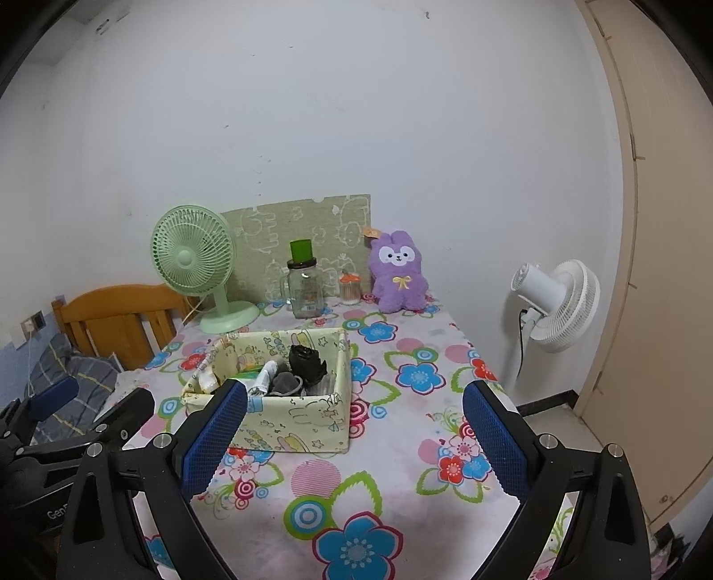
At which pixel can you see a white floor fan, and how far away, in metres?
(557,308), 0.620 metres

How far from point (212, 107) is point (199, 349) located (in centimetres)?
67.4

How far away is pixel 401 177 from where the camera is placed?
68.2 centimetres

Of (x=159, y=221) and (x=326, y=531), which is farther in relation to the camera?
(x=159, y=221)

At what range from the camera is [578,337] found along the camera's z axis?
21.49 inches

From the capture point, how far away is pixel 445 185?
691mm

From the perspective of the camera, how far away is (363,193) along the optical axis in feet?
2.289

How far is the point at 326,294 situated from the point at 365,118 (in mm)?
518

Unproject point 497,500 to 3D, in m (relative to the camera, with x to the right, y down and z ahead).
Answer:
(0.153, 0.208, 0.208)

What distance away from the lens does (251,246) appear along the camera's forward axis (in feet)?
2.422

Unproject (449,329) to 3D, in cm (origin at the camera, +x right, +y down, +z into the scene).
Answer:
(20.4, 5.2, 56.3)

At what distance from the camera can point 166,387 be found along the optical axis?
423 mm

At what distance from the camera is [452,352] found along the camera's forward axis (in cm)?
48.3

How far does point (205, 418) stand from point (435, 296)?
2.616 feet

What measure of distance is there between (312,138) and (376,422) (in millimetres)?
681

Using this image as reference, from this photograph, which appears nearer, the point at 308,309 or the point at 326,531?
the point at 326,531

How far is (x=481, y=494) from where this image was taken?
0.221 metres

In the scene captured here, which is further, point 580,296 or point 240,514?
point 580,296
